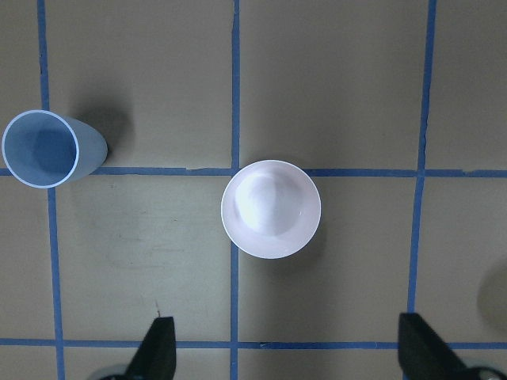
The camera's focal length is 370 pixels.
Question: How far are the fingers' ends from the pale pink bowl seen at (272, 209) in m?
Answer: The gap from the gripper tips to the pale pink bowl seen at (272, 209) is around 0.315 m.

